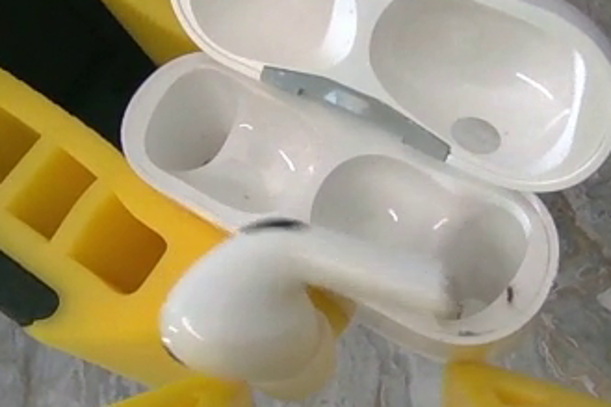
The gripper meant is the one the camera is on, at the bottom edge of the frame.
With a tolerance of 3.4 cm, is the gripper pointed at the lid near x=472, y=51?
No
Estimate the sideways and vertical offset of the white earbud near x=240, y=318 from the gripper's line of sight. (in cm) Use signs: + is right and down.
[-1.2, -1.9]
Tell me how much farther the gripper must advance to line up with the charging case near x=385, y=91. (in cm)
0.9
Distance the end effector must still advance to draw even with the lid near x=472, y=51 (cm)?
0.9
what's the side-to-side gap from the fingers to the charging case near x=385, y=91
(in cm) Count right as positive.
+0.4
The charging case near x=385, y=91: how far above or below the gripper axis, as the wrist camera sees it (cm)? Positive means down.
-3.9
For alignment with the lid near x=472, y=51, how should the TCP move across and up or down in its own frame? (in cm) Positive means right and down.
[+1.4, -4.4]
